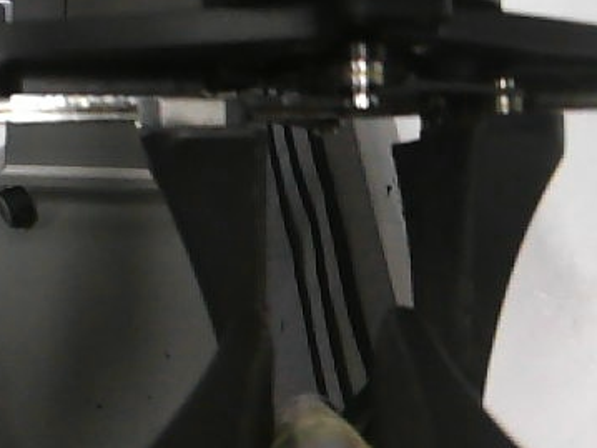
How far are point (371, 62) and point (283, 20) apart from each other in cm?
2.0

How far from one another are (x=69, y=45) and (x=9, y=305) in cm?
113.0

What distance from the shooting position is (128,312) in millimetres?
1243

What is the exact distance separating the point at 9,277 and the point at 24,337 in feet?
0.336

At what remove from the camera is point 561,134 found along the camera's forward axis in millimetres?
173

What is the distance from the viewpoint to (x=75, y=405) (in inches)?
45.26

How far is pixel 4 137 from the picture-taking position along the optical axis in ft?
1.475

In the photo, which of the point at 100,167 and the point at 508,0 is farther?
the point at 100,167

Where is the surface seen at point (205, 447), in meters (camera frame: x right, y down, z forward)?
(-0.009, 0.022, 0.082)

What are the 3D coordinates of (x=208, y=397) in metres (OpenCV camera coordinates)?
(-0.010, 0.019, 0.093)

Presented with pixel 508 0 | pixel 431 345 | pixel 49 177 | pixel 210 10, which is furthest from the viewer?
pixel 49 177

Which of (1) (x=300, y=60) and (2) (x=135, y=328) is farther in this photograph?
(2) (x=135, y=328)

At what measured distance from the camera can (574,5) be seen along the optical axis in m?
0.351

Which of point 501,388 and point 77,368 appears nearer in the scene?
point 501,388

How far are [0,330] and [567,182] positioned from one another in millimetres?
1033

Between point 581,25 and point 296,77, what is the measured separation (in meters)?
0.068

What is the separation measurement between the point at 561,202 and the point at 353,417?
0.255 meters

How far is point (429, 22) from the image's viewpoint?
147 millimetres

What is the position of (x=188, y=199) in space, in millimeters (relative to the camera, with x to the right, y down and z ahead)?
(-22, -5, 163)

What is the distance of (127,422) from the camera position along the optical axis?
1.148m

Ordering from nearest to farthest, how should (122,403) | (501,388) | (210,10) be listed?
1. (210,10)
2. (501,388)
3. (122,403)

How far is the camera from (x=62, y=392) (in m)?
1.157

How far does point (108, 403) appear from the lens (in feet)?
3.799
